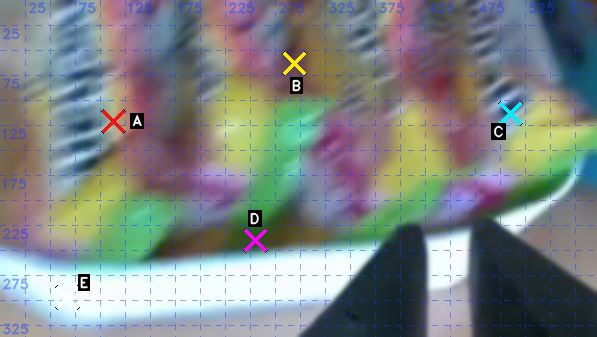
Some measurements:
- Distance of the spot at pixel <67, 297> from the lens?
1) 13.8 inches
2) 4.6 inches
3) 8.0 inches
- 3) 8.0 inches
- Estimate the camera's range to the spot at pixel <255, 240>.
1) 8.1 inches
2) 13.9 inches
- 1) 8.1 inches
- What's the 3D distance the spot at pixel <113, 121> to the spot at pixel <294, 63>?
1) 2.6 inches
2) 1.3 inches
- 1) 2.6 inches
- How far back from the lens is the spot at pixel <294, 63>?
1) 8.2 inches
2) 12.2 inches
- 1) 8.2 inches
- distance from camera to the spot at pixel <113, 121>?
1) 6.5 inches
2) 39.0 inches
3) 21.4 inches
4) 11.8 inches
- 1) 6.5 inches
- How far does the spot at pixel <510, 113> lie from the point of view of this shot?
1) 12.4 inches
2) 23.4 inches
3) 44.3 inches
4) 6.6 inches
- 4) 6.6 inches
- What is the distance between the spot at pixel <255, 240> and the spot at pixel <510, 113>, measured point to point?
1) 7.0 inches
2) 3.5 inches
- 2) 3.5 inches
